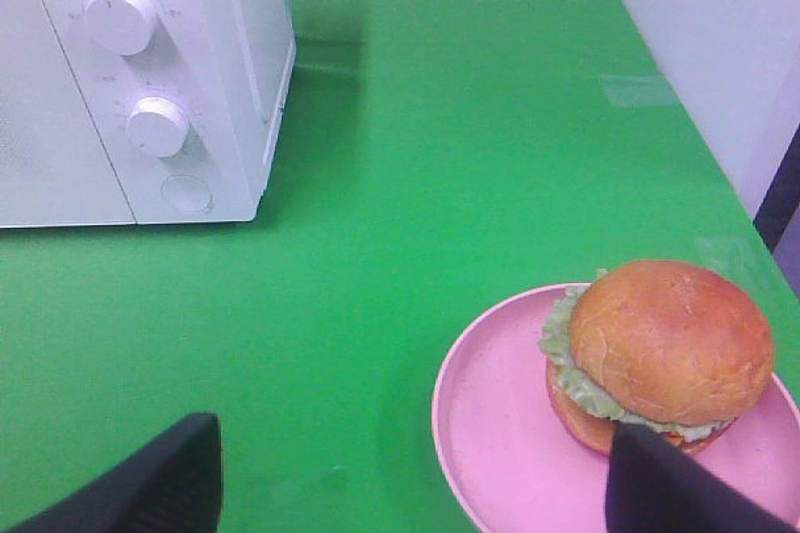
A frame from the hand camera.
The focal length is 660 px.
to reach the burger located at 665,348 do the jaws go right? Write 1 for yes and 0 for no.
1
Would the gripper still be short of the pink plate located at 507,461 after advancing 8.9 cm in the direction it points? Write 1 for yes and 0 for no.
1
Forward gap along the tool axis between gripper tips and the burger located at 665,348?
The burger located at 665,348 is 18.7 cm ahead.
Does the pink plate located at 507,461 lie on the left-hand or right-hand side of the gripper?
The answer is right.
